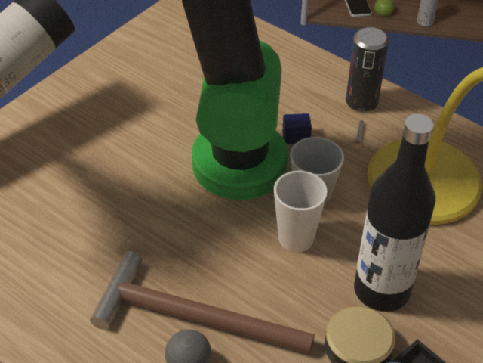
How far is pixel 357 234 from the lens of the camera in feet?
3.863

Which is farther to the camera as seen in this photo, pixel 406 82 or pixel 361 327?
pixel 406 82

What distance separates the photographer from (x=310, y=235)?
1131 millimetres

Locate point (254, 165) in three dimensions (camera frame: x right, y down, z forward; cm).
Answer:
(1.9, -2.2, 121.3)

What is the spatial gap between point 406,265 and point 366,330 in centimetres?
9.4

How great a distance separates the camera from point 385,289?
3.457 feet

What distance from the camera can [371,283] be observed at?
1058 mm

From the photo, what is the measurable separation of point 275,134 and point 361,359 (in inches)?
15.58

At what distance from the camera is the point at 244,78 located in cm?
109.0

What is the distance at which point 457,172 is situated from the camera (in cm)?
123.5

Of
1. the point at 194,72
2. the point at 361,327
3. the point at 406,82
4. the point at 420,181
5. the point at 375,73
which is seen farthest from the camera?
the point at 406,82

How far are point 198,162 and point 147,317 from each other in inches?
9.97

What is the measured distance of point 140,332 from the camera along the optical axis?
1.067 meters

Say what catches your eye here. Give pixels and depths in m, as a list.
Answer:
- hammer (188,309): 1.062 m
- cup (296,220): 1.093 m

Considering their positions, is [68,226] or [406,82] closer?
[68,226]

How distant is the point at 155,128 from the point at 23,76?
22.2 cm

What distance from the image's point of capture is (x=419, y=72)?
8.355 ft

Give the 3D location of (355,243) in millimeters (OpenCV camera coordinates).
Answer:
(159, 86, 1166)
